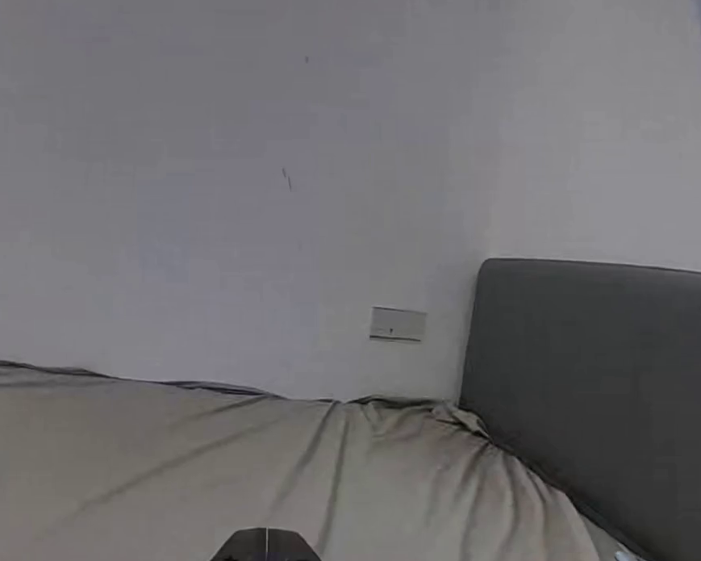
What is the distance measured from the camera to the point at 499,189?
4.822 ft

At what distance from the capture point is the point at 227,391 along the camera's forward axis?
1.299 m

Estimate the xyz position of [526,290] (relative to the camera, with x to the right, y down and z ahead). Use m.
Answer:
(0.473, 0.018, 1.189)

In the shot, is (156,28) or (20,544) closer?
(20,544)

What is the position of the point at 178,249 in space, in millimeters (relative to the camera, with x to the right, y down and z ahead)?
(-494, -100, 1271)

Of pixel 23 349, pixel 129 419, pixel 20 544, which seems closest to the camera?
pixel 20 544

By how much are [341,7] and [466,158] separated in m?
0.624

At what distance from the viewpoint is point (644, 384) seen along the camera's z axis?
0.739 meters

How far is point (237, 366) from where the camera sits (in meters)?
1.332

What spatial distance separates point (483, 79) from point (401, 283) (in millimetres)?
753

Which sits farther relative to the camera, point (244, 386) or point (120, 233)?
point (244, 386)

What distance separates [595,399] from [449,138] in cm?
91.1

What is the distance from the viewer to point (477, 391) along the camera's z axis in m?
1.369

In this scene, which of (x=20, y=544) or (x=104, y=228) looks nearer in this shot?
(x=20, y=544)

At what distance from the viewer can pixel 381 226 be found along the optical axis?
4.609ft

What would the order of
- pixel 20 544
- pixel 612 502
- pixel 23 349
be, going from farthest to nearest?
pixel 23 349 → pixel 612 502 → pixel 20 544

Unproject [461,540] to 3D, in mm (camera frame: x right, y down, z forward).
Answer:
(199, 417, 669)

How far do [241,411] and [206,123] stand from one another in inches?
32.92

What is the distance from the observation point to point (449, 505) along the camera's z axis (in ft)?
2.582

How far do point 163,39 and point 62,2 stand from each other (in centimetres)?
39.5

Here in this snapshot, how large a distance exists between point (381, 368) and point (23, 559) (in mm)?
1154

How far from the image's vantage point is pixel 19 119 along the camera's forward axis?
112.6 centimetres

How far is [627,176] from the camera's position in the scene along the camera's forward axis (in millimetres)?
946
